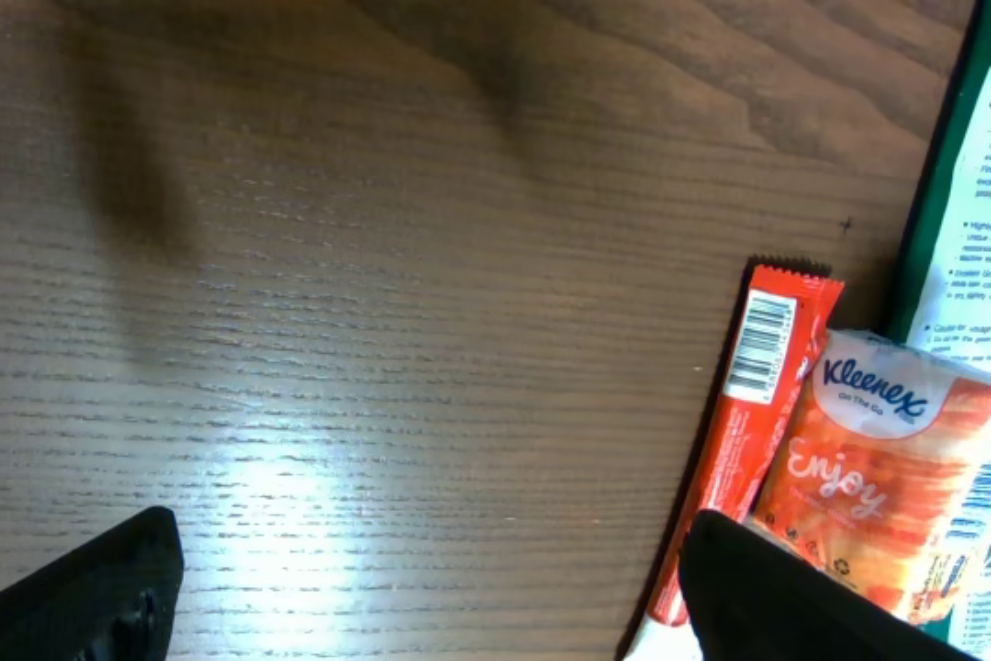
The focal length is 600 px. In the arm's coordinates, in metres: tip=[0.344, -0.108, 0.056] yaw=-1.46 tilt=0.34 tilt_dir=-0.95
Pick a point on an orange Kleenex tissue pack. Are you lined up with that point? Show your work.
Orange Kleenex tissue pack: at (881, 504)
Spot straight below the gripper: (348, 388)
Gap right in the picture ≈ 0.144 m
Gap up in the picture ≈ -0.034 m
Picture right, in the arm's axes = (cos(yaw), sin(yaw)) = (cos(-1.46), sin(-1.46)) = (0.111, -0.994)
Picture up, in the arm's axes = (-sin(yaw), cos(yaw)) = (0.994, 0.111)
Move = gap right × picture right + gap up × picture up = 0.144 × (0.111, -0.994) + (-0.034) × (0.994, 0.111) = (-0.018, -0.147) m
New position = tip + move = (0.344, -0.108) + (-0.018, -0.147) = (0.326, -0.255) m
Distance to move = √((-0.018)² + (-0.147)²) = 0.148 m
Lined up (within 0.02 m)? 0.148 ≥ 0.02, so no
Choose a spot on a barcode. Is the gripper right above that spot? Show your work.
Barcode: at (762, 340)
Spot straight below the gripper: (348, 388)
Gap right in the picture ≈ 0.125 m
Gap up in the picture ≈ 0.007 m
Picture right, in the arm's axes = (cos(yaw), sin(yaw)) = (cos(-1.46), sin(-1.46)) = (0.111, -0.994)
Picture up, in the arm's axes = (-sin(yaw), cos(yaw)) = (0.994, 0.111)
Move = gap right × picture right + gap up × picture up = 0.125 × (0.111, -0.994) + 0.007 × (0.994, 0.111) = (0.021, -0.123) m
New position = tip + move = (0.344, -0.108) + (0.021, -0.123) = (0.365, -0.231) m
Distance to move = √(0.021² + (-0.123)²) = 0.125 m
Lined up (within 0.02 m)? 0.125 ≥ 0.02, so no
